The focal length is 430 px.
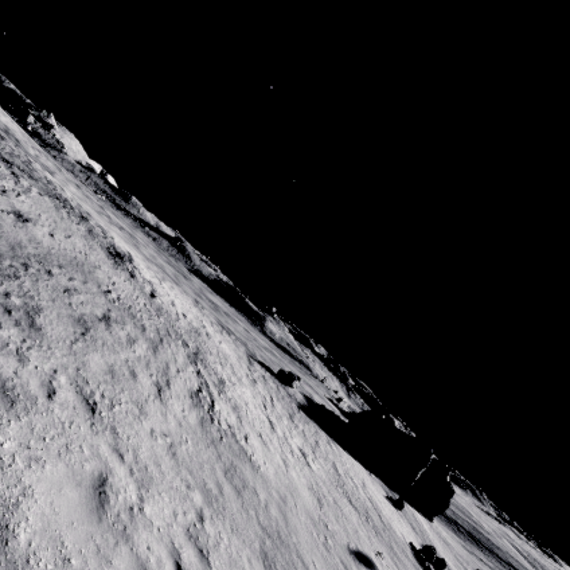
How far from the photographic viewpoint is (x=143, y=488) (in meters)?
8.49

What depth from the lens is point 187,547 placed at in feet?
26.9

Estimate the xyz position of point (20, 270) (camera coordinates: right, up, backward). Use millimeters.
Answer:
(-7243, 345, -11465)

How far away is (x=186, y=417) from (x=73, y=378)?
4877 millimetres

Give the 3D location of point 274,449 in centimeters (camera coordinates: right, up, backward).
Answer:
(-50, -777, -1932)

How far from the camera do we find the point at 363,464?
1699 inches

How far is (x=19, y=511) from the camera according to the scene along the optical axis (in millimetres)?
5587

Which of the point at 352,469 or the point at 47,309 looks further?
the point at 352,469

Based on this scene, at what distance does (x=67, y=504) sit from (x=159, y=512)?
7.95 feet

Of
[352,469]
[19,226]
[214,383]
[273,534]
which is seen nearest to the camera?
[273,534]

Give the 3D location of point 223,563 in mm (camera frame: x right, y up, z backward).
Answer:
(-1380, -6290, -8869)

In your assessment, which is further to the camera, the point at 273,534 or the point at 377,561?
the point at 377,561

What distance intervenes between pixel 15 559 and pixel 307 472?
18.2 m

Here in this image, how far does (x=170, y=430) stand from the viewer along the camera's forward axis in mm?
11743

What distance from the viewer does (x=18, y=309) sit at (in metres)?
9.71

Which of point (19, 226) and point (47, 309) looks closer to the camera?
point (47, 309)

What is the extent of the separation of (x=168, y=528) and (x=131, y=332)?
7.96m

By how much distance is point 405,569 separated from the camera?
24.1 meters

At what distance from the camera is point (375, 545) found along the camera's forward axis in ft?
73.2

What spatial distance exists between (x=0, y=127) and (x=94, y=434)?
57.2 meters

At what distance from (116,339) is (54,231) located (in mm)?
6340

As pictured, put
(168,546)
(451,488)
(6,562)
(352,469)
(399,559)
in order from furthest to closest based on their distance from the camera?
(451,488) > (352,469) > (399,559) > (168,546) > (6,562)

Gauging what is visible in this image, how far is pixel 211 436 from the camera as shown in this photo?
14090mm
